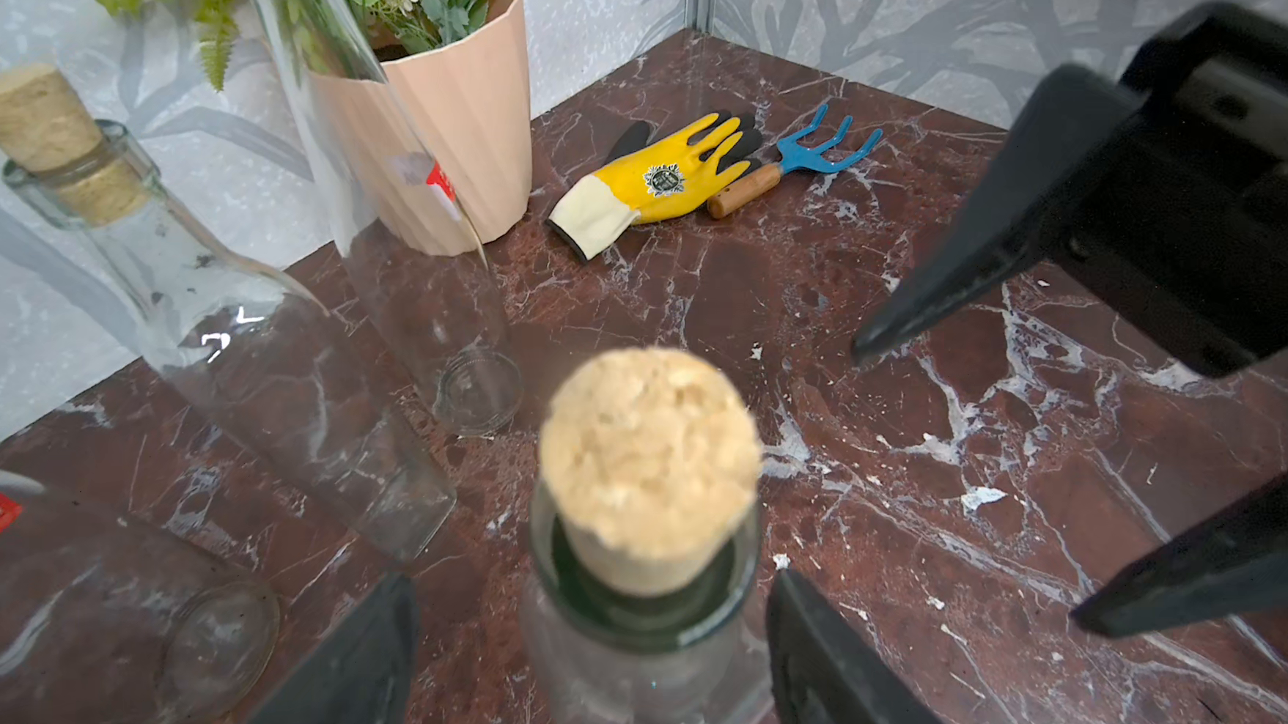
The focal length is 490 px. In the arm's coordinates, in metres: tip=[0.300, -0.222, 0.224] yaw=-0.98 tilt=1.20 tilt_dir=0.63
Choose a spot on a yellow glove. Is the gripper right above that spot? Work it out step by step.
Yellow glove: at (653, 186)
Going straight down, the gripper lands at: (590, 596)
Offset right in the image ≈ 0.046 m
Offset up in the image ≈ 0.394 m
Image right, in the arm's axes = (cos(yaw), sin(yaw)) = (cos(-0.98), sin(-0.98)) = (0.557, -0.830)
Image up, in the arm's axes = (-sin(yaw), cos(yaw)) = (0.830, 0.557)
Move = offset right * image right + offset up * image up = 0.046 * (0.557, -0.830) + 0.394 * (0.830, 0.557) = (0.353, 0.181) m
Target = tip + move = (0.300, -0.222) + (0.353, 0.181) = (0.653, -0.041) m
Distance to move = sqrt(0.353^2 + 0.181^2) = 0.397 m
Lined up (within 0.02 m)? 0.397 >= 0.02, so no
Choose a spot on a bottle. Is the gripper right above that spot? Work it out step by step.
Bottle: at (243, 339)
Going straight down, the gripper lands at: (590, 596)
Offset right in the image ≈ -0.127 m
Offset up in the image ≈ 0.086 m
Image right, in the arm's axes = (cos(yaw), sin(yaw)) = (cos(-0.98), sin(-0.98)) = (0.557, -0.830)
Image up, in the arm's axes = (-sin(yaw), cos(yaw)) = (0.830, 0.557)
Move = offset right * image right + offset up * image up = -0.127 * (0.557, -0.830) + 0.086 * (0.830, 0.557) = (0.001, 0.153) m
Target = tip + move = (0.300, -0.222) + (0.001, 0.153) = (0.301, -0.069) m
Distance to move = sqrt(0.001^2 + 0.153^2) = 0.153 m
Lined up (within 0.02 m)? 0.153 >= 0.02, so no
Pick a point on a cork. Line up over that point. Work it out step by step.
Cork: at (23, 104)
Going straight down, the gripper lands at: (590, 596)
Offset right in the image ≈ -0.134 m
Offset up in the image ≈ 0.091 m
Image right, in the arm's axes = (cos(yaw), sin(yaw)) = (cos(-0.98), sin(-0.98)) = (0.557, -0.830)
Image up, in the arm's axes = (-sin(yaw), cos(yaw)) = (0.830, 0.557)
Move = offset right * image right + offset up * image up = -0.134 * (0.557, -0.830) + 0.091 * (0.830, 0.557) = (0.001, 0.162) m
Target = tip + move = (0.300, -0.222) + (0.001, 0.162) = (0.301, -0.060) m
Distance to move = sqrt(0.001^2 + 0.162^2) = 0.162 m
Lined up before the move (within 0.02 m)? 0.162 >= 0.02, so no
